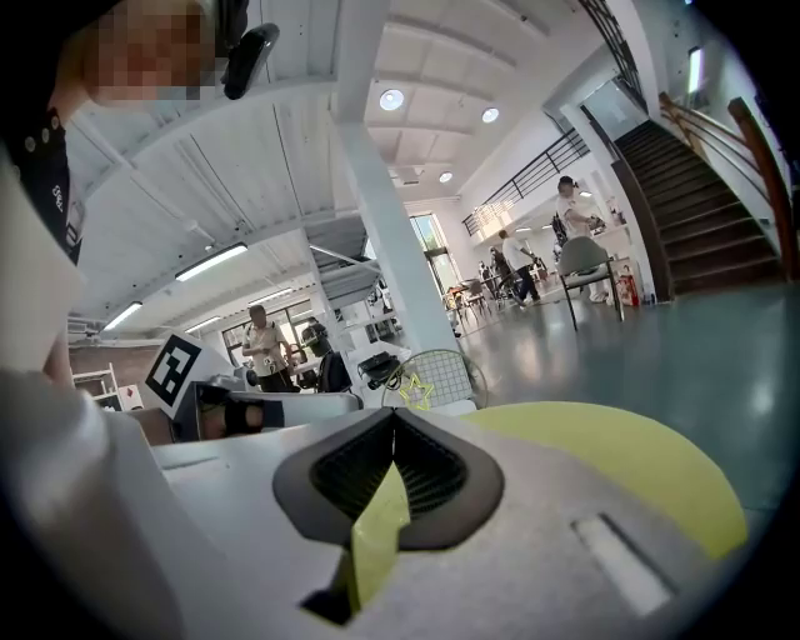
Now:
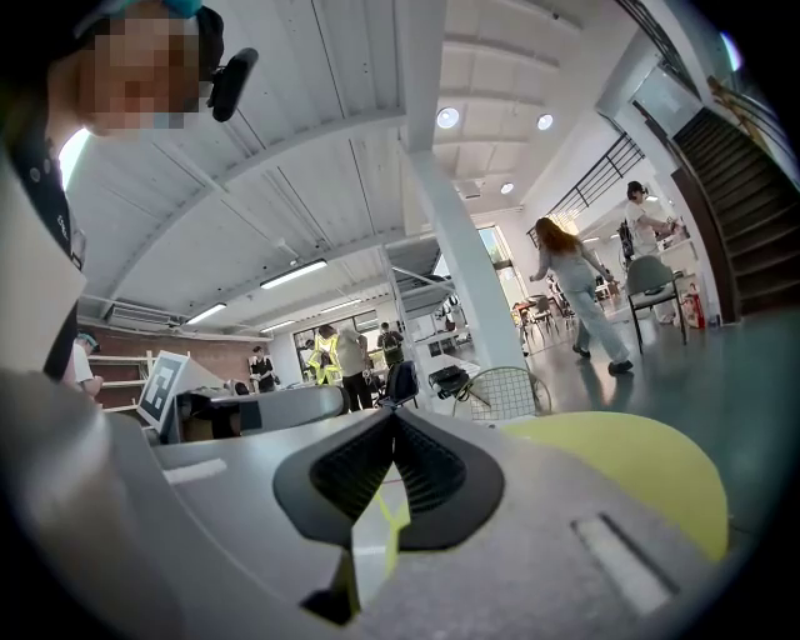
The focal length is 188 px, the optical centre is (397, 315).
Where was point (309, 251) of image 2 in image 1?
[228, 236]
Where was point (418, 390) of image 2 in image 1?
[351, 382]
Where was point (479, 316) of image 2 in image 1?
[406, 298]
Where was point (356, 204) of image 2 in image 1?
[280, 180]
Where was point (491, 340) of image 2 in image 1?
[420, 323]
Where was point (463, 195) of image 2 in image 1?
[400, 180]
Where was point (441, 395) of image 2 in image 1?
[372, 385]
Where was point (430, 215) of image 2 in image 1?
[354, 189]
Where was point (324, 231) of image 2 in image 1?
[244, 212]
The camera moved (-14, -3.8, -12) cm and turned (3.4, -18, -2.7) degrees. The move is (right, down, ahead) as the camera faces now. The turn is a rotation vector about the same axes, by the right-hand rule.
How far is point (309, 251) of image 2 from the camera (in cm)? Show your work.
In image 1: (228, 236)
Lens distortion: too large to triangulate
Estimated depth ≈ 278.6 cm
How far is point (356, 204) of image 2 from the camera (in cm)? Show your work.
In image 1: (280, 180)
Lens distortion: too large to triangulate
Estimated depth ≈ 214.9 cm
